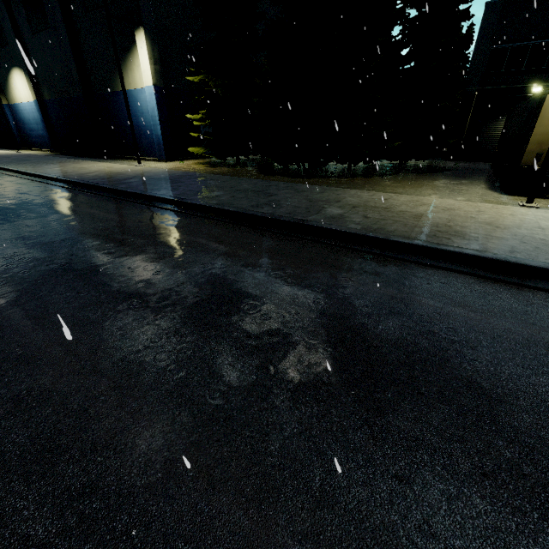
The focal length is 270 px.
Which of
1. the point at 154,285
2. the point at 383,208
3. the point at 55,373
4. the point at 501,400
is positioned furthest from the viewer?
the point at 383,208

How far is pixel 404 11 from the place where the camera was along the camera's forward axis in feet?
43.2

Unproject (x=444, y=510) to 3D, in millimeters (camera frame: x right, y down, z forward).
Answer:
(1243, 1725, 2004)

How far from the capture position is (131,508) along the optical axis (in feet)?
6.63

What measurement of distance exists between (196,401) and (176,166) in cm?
2010

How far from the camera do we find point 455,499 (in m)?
2.06

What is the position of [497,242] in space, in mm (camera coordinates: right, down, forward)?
(4923, -709, 6047)

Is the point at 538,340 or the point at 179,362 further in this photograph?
the point at 538,340

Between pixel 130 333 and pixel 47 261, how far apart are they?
3.68 meters

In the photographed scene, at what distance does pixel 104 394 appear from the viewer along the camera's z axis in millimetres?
2893

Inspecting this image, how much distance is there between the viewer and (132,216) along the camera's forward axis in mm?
8820

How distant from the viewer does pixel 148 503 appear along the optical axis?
2.05 m

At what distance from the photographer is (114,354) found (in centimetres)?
340

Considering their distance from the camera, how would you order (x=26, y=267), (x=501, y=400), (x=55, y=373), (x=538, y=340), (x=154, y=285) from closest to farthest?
(x=501, y=400)
(x=55, y=373)
(x=538, y=340)
(x=154, y=285)
(x=26, y=267)

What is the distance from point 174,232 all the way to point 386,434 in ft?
22.2

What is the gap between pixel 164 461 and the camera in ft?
7.55

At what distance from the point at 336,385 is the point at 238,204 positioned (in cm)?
732

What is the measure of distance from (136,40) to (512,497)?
27.4 m

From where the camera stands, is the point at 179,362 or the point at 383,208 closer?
the point at 179,362

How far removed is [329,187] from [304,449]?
11007 mm

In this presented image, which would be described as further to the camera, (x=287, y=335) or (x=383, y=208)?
(x=383, y=208)

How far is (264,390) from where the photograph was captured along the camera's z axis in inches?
115

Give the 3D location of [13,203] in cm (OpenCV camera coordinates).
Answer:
(-987, -267, 1037)
